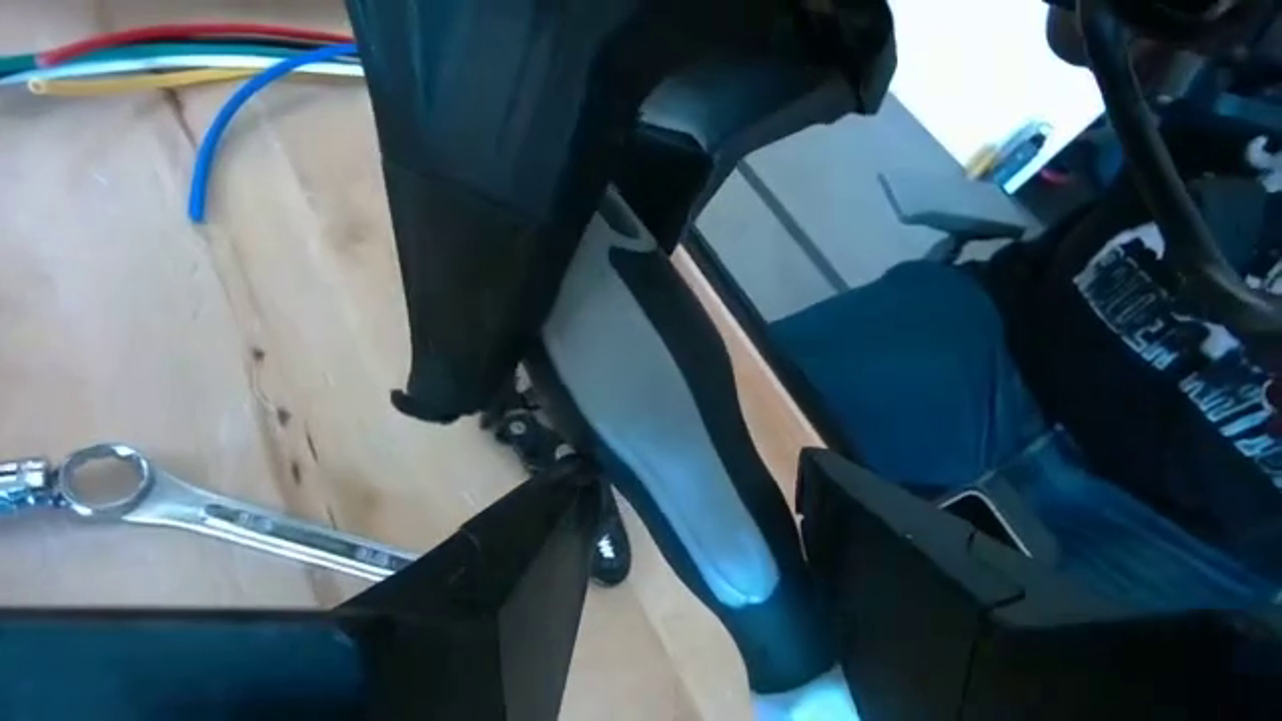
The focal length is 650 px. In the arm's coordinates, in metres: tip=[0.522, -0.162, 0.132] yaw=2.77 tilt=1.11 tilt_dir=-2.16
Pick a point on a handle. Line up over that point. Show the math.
Handle: at (700, 499)
Spot straight below the gripper: (705, 479)
Error right in the picture ~ -0.006 m
Error up in the picture ~ -0.010 m
Picture right, in the arm's axes = (cos(yaw), sin(yaw)) = (cos(2.77), sin(2.77)) = (-0.932, 0.363)
Picture up, in the arm's axes = (-sin(yaw), cos(yaw)) = (-0.363, -0.932)
Move = error right * picture right + error up * picture up = -0.006 * (-0.932, 0.363) + (-0.010) * (-0.363, -0.932) = (0.009, 0.007) m
Goal = tip + move = (0.522, -0.162) + (0.009, 0.007) = (0.531, -0.155) m
Distance to move = sqrt(0.009**2 + 0.007**2) = 0.011 m
Lined up before the move (within 0.02 m)? 0.011 < 0.02, so yes
